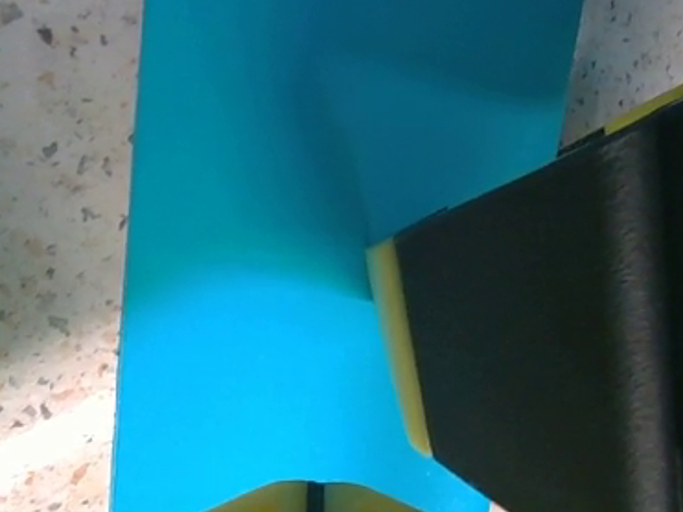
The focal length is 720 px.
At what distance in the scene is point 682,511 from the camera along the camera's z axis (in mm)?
91

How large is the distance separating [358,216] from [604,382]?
0.233ft

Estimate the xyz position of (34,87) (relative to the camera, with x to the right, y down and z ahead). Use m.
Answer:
(-0.045, -0.025, 0.102)

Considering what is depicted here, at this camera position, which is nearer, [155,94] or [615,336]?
[615,336]

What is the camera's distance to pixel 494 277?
0.094 m

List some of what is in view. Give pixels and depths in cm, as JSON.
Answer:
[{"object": "sheet", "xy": [345, 93], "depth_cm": 13.9}]

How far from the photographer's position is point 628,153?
0.077 metres

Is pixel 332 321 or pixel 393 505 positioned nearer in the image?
pixel 393 505

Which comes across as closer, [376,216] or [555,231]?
[555,231]

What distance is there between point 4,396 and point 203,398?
36 millimetres

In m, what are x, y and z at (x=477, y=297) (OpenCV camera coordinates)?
(0.018, 0.006, 0.097)

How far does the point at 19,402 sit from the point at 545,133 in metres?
0.134

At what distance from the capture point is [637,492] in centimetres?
8.8

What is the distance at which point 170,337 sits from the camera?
0.126 metres

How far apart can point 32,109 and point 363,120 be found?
2.52 inches

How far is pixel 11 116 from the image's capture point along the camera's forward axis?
101mm

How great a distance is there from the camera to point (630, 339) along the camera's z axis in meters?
0.083

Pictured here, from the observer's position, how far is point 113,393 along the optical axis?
0.398ft
